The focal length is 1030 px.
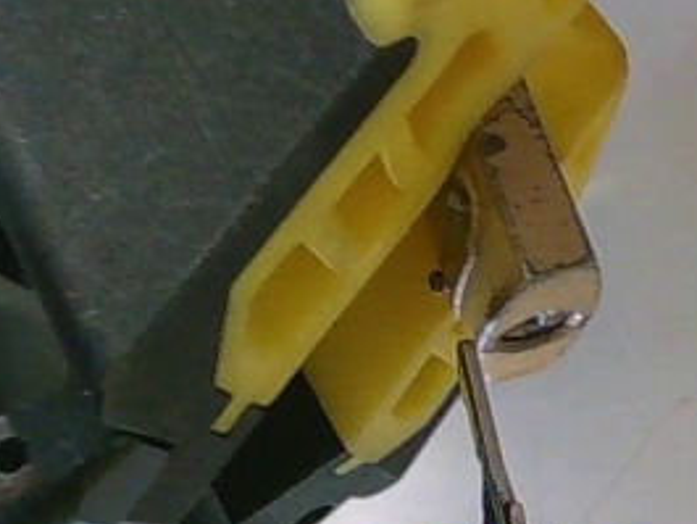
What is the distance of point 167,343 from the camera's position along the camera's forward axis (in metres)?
0.083

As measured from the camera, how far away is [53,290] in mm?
84

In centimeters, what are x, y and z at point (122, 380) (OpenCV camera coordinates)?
(-1.7, 0.9, 8.2)

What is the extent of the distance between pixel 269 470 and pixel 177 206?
2.15 inches

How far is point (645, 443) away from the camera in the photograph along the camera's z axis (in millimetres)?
157

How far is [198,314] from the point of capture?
84mm

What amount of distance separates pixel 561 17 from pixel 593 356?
0.080m

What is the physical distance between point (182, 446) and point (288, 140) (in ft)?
0.096

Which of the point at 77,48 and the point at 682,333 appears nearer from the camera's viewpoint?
the point at 77,48

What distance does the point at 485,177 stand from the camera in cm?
9.9

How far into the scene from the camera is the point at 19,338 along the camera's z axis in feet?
0.320

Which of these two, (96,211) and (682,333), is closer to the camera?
(96,211)

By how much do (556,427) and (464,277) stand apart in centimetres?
8.0

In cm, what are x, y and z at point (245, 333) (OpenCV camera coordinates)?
(-0.8, 0.6, 9.1)

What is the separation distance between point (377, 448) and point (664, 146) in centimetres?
6.4

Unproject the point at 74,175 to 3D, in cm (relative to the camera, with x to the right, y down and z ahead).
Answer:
(-2.1, -0.7, 8.6)

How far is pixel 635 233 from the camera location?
0.158 meters

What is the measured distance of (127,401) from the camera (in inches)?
3.30

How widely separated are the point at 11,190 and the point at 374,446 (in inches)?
2.34

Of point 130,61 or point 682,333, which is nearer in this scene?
point 130,61

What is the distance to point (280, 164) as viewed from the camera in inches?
3.24
